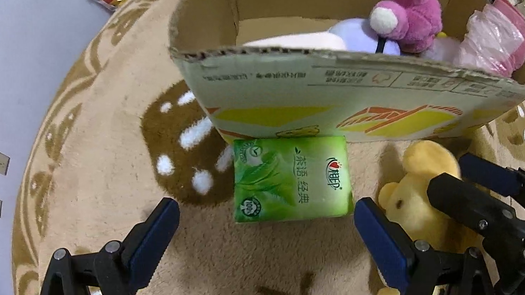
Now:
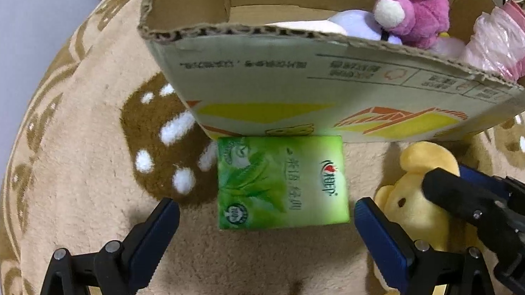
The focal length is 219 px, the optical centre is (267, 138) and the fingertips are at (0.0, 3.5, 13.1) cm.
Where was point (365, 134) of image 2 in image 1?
[367, 133]
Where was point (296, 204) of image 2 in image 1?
[304, 198]
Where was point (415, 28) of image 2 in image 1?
[409, 32]
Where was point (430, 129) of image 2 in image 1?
[427, 126]
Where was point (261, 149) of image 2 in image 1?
[272, 149]
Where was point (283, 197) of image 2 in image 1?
[293, 191]
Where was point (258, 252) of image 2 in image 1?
[272, 245]
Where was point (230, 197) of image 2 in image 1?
[245, 192]
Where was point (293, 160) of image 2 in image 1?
[301, 158]
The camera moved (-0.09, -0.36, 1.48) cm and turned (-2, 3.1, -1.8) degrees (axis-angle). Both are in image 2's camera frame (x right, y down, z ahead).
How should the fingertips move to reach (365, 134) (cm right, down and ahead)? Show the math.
Same point in image 1: (367, 133)
Lens distortion: too large to triangulate
Depth by eye ≈ 12.8 cm
Right of the camera ≈ 6.2 cm
Down from the camera ≈ -0.2 cm
From the fingertips = (right, down, depth) - fingertips = (6.2, -0.2, 12.8) - (0.0, 3.5, 13.1) = (6.2, -3.7, -0.3) cm
Is that point where the fingertips would close? no
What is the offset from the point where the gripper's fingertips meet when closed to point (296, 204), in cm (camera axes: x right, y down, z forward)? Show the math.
Same point in image 1: (304, 198)
Lens distortion: small
Without the rotation = (304, 198) rotated by (2, -3.1, 1.8) degrees = (290, 190)
Parallax in y = 190 - 204 = -14 px
Pixels from centre = 190 - 138 = 52 px
Depth = (focal length × move down - pixels from centre × move ahead) / parallax = (219 × (-0.36) - 52 × 1.48) / (-14) = (-78.84 - 76.96) / (-14) = -155.8 / (-14) = 11.1 cm
Right of the camera ≈ 1.5 cm
Down from the camera ≈ 3.5 cm
From the fingertips = (right, down, depth) - fingertips = (1.5, 3.5, 11.1) - (0.0, 3.5, 13.1) = (1.5, 0.0, -2.0) cm
Is that point where the fingertips would close? yes
